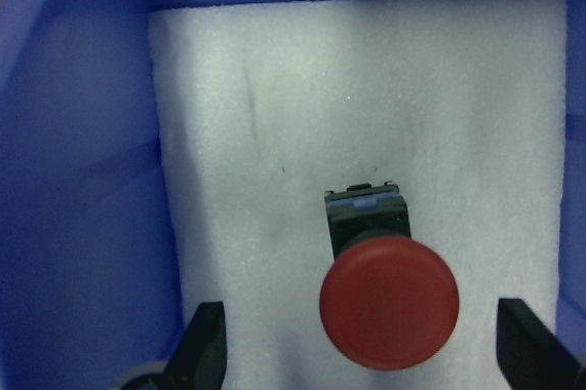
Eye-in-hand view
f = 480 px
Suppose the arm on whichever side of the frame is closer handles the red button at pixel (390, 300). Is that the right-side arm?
yes
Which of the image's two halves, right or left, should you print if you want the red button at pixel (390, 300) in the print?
right
